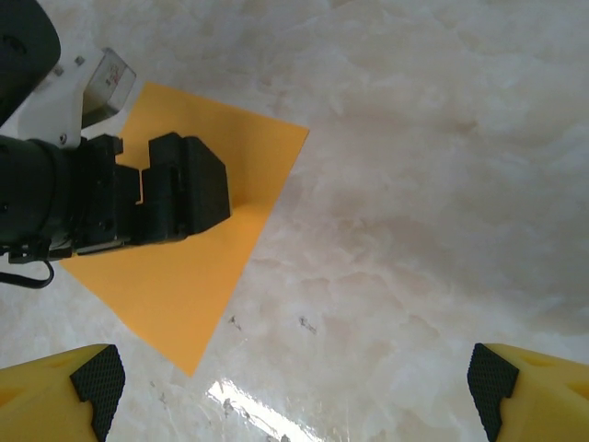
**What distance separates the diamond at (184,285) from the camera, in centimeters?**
It's 27.7 cm away.

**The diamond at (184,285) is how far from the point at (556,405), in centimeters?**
Best guess: 25.0 cm.

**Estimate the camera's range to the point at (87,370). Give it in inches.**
Somewhere near 3.2 in.

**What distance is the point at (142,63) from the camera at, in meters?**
Its depth is about 0.362 m.

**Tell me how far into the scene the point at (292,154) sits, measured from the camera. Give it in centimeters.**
Looks like 26.1 cm.

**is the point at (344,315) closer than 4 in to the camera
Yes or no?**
No

